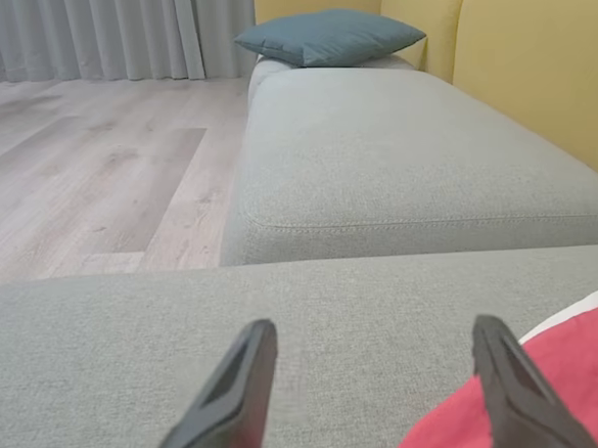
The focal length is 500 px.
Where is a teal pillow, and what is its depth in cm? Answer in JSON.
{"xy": [333, 36], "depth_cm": 155.6}
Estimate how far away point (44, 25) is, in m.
3.114
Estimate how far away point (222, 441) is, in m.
0.077
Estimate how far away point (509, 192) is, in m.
0.645
